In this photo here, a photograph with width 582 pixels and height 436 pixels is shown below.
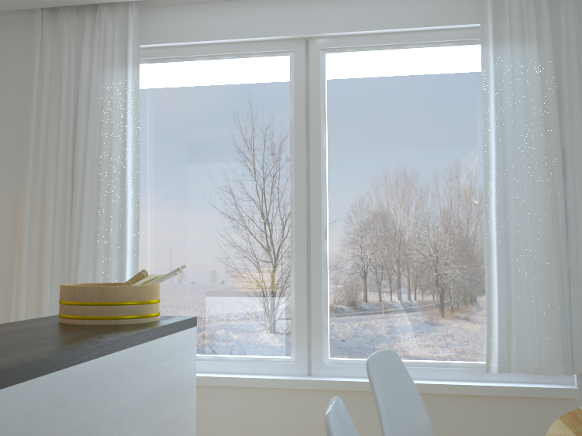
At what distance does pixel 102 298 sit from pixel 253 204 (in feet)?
5.34

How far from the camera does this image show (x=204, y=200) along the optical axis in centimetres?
401

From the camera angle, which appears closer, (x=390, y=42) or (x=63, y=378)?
(x=63, y=378)

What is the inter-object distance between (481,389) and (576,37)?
1.89 m

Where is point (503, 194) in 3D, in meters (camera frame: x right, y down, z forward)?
(1.11, -0.12, 3.63)

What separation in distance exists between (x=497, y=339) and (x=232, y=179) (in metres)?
1.68

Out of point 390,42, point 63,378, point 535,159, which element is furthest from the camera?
point 390,42

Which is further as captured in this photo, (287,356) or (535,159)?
(287,356)

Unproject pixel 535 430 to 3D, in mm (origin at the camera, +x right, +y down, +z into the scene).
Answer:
(1236, 1075, 3577)

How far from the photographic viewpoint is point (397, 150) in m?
3.86

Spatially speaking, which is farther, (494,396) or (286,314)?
(286,314)

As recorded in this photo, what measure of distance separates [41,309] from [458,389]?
233 centimetres

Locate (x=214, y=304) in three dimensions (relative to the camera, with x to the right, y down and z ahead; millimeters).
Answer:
(-443, 499, 3967)

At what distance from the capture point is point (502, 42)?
12.1 ft

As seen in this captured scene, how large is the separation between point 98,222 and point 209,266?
69cm

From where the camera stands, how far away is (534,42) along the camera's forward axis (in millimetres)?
3616

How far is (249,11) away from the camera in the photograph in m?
3.95

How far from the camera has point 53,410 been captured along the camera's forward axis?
1650 mm

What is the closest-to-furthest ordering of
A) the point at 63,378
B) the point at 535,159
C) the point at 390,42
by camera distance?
the point at 63,378 → the point at 535,159 → the point at 390,42

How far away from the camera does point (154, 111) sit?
410cm

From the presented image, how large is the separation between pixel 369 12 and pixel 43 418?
9.66 ft

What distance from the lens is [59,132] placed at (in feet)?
13.2

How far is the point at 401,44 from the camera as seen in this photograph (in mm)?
3875
